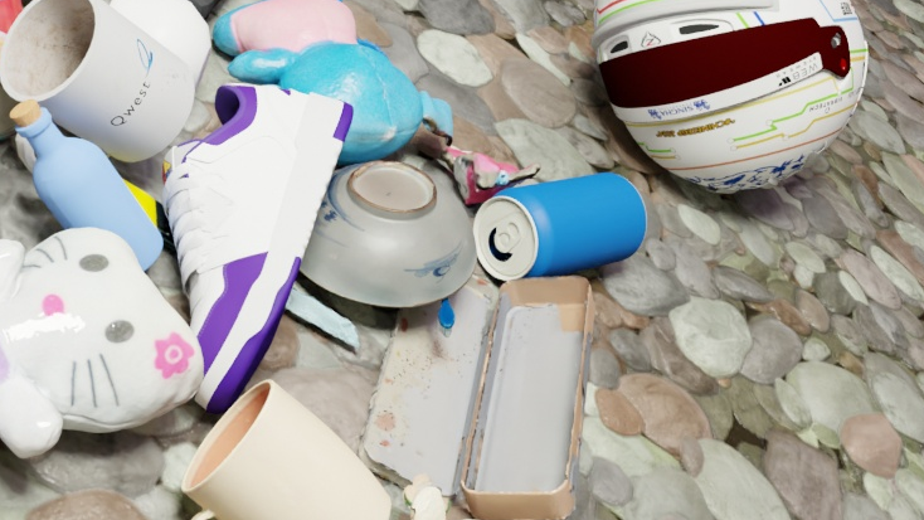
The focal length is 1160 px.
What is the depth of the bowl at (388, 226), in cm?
85.9
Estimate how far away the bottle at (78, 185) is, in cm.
72.6
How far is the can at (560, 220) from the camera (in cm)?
96.9
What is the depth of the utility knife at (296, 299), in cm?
80.9
